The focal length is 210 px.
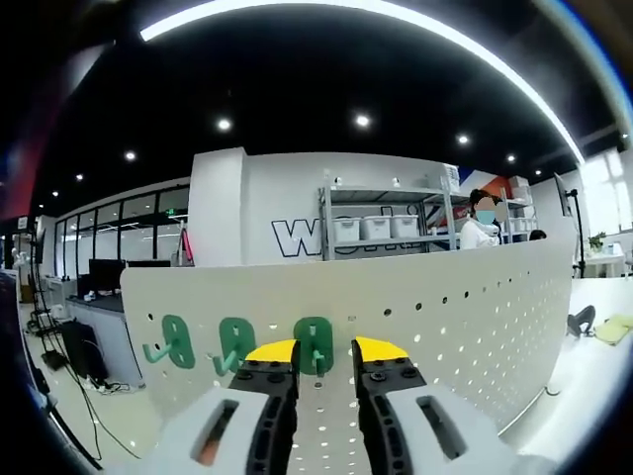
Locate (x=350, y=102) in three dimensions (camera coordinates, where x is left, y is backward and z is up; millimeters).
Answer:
(-350, -2117, 1696)

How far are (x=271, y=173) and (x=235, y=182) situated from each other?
0.524 metres

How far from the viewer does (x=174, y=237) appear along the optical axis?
277.7cm

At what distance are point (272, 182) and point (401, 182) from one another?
1811 millimetres

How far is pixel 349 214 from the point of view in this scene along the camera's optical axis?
265.3cm

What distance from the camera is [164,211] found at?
278.8 centimetres

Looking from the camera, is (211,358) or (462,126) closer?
(211,358)

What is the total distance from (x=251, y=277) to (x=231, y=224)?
2.309m

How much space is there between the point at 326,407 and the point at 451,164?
404.9 cm

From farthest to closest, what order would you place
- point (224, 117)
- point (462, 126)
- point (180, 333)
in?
point (462, 126), point (224, 117), point (180, 333)

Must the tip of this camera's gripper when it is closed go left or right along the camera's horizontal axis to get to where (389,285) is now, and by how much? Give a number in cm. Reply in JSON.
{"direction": "right", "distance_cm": 4.8}

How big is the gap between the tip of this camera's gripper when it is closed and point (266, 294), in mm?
37

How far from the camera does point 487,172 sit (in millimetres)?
3218

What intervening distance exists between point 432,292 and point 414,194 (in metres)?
2.469

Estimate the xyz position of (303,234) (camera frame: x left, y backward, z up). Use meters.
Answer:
(0.230, -2.565, 0.099)

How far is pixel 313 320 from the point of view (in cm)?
12.8

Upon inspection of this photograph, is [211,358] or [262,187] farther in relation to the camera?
[262,187]

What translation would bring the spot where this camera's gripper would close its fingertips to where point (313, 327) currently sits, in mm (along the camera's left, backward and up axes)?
(3, -3, -5)

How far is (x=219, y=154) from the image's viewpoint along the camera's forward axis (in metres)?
2.261

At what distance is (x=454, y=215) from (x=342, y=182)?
1.860m

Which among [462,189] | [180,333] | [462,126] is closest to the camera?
[180,333]

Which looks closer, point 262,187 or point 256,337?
point 256,337

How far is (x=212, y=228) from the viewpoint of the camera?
7.127ft

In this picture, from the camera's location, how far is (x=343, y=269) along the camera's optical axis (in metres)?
0.132

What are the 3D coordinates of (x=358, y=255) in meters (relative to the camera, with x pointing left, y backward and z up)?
(-0.465, -2.622, -0.174)

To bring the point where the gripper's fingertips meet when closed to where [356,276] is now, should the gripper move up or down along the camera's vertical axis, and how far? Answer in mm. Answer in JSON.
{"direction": "up", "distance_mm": 28}

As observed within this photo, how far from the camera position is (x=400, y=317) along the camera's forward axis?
134mm
